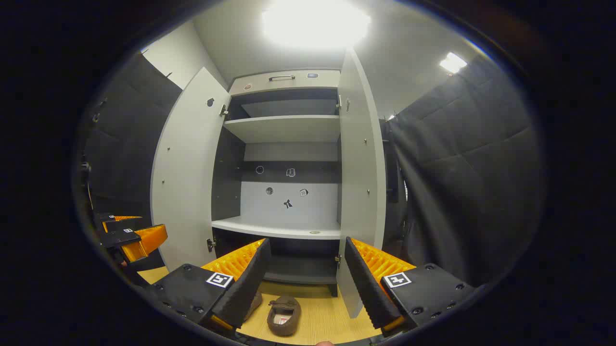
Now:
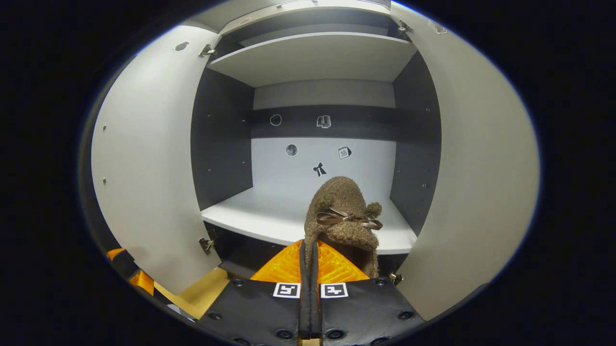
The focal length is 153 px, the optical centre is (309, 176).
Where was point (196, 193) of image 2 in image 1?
[211, 208]
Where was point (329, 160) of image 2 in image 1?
[294, 197]
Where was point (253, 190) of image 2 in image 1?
[241, 217]
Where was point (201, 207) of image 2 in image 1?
[212, 218]
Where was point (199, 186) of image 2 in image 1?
[212, 204]
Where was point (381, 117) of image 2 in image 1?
[327, 168]
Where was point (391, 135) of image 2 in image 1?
[334, 180]
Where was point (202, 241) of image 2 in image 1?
[208, 241]
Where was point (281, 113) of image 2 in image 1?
[263, 165]
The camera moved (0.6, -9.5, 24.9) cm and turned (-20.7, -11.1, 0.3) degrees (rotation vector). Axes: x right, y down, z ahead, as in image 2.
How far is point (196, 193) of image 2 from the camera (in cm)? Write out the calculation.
Same point in image 1: (211, 208)
Lens distortion: too large to triangulate
Depth by eye ≈ 29.4 cm
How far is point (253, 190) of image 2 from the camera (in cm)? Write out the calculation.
Same point in image 1: (241, 217)
Lens distortion: too large to triangulate
Depth by eye ≈ 52.9 cm
